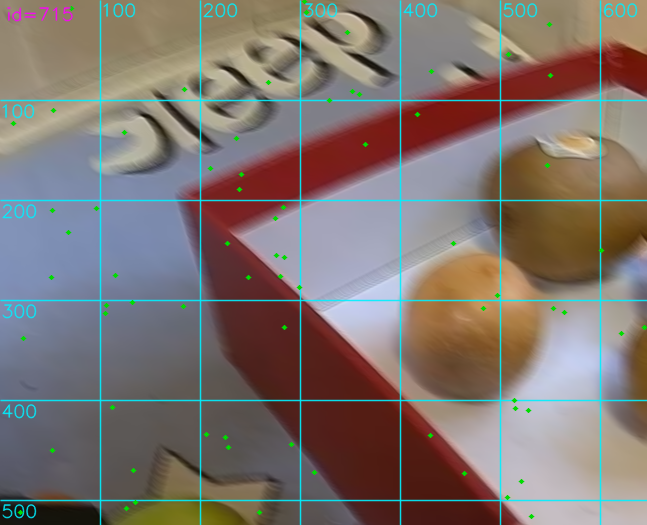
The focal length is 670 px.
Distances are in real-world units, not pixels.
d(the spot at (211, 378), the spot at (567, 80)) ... 7.7 in.
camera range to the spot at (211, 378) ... 8.9 in.
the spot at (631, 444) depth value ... 7.6 in.
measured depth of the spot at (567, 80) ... 10.7 in.
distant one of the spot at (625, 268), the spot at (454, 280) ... The spot at (625, 268).
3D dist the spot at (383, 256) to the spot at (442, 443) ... 5.5 in.
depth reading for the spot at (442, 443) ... 4.7 in.
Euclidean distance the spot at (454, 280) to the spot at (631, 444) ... 3.0 in.
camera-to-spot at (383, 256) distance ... 10.0 in.
